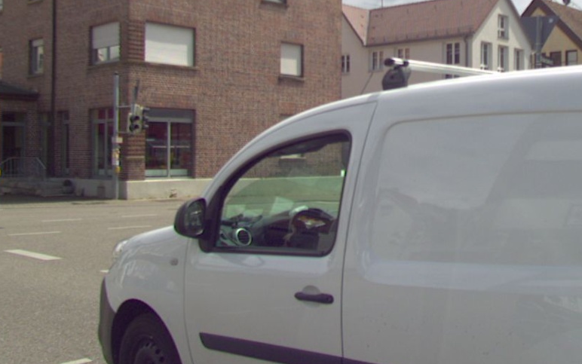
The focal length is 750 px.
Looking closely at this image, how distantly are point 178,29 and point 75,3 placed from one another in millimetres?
4300

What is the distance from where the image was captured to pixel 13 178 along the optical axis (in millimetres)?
31075

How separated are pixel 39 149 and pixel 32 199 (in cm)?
317

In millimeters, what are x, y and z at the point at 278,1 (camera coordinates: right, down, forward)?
(-459, -7334, 31238)

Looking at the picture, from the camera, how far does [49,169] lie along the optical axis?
3010 centimetres

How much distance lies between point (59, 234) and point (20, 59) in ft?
61.4

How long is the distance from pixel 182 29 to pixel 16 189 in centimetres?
874

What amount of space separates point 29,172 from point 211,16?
9.77 meters

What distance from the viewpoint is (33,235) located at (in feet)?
50.7

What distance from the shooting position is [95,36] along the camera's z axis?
92.0 feet

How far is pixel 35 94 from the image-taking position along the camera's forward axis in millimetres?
31248

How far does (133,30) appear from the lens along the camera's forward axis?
26214 millimetres

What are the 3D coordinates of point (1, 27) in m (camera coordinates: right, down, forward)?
(-12.32, -6.52, 33.55)

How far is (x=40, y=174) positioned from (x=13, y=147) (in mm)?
2219

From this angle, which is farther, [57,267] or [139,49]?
[139,49]

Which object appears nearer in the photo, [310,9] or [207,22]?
[207,22]

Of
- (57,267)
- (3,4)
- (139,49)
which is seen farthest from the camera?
(3,4)

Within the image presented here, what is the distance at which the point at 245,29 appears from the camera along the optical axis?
1160 inches

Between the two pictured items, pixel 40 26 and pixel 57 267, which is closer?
pixel 57 267

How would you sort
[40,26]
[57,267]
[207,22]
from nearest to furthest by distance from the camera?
1. [57,267]
2. [207,22]
3. [40,26]

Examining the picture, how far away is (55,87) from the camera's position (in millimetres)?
30013

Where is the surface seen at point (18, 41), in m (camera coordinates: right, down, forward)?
(-11.21, -5.76, 32.34)

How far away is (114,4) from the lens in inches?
1052
